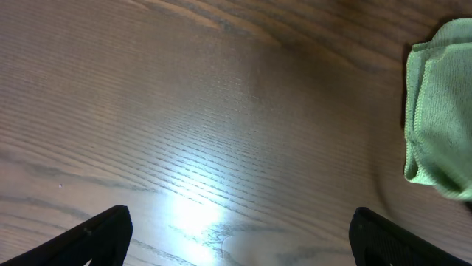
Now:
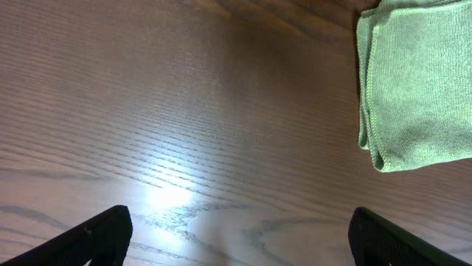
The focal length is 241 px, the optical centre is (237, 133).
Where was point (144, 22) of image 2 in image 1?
[201, 50]
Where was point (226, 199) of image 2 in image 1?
[262, 221]
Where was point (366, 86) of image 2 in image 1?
[413, 119]
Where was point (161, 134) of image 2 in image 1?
[206, 152]
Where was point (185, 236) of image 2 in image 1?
[220, 253]
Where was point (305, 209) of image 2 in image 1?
[343, 240]
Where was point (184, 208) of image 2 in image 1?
[222, 226]
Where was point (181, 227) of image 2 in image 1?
[216, 245]
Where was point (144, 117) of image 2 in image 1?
[192, 136]
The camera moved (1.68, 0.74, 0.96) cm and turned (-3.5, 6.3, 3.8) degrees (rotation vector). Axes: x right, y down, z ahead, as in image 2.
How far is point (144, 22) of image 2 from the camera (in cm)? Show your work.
In image 1: (201, 50)
Lens distortion: small
With the camera's turn undone = (201, 50) rotated by (3.5, -6.3, -3.8) degrees = (166, 34)
Shift in x = 166 - 144 = 22 px
Pixels from centre = 166 - 237 = -71 px
Depth = (focal length * move right - pixels from centre * move ahead) / shift = (241 * 1.68 - (-71) * 0.96) / 22 = (404.88 - (-68.16)) / 22 = 473.04 / 22 = 21.5 cm
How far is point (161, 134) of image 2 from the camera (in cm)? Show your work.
In image 1: (206, 152)
Lens distortion: small
With the camera's turn undone = (206, 152) rotated by (3.5, -6.3, -3.8) degrees = (180, 140)
Shift in x = 180 - 161 = 19 px
Pixels from centre = 180 - 237 = -57 px
Depth = (focal length * move right - pixels from centre * move ahead) / shift = (241 * 1.68 - (-57) * 0.96) / 19 = (404.88 - (-54.72)) / 19 = 459.6 / 19 = 24.2 cm
